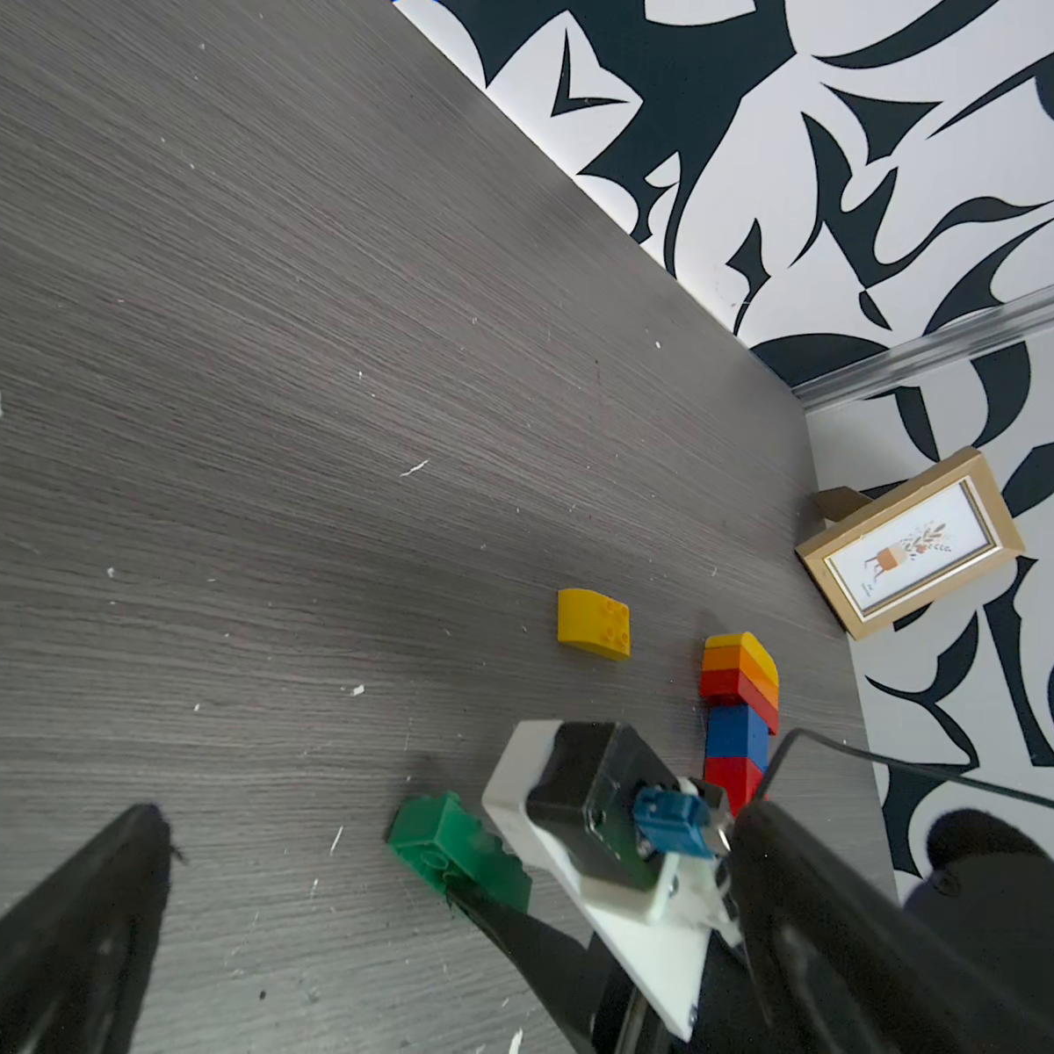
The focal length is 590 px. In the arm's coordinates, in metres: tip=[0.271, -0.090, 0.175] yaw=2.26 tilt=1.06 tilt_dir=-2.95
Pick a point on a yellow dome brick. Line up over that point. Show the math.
Yellow dome brick: pixel (592, 622)
Where the gripper would land: (147, 804)
Gap right in the image ≈ 0.241 m
Gap up in the image ≈ 0.090 m
Image right, in the arm's axes = (cos(yaw), sin(yaw)) = (cos(2.26), sin(2.26)) = (-0.636, 0.772)
Image up, in the arm's axes = (-sin(yaw), cos(yaw)) = (-0.772, -0.636)
Move = gap right * image right + gap up * image up = 0.241 * (-0.636, 0.772) + 0.090 * (-0.772, -0.636) = (-0.223, 0.129) m
New position = tip + move = (0.271, -0.090) + (-0.223, 0.129) = (0.048, 0.039) m
Length of the move = sqrt((-0.223)^2 + 0.129^2) = 0.258 m
Already lined up (within 0.02 m)? 0.258 >= 0.02, so no
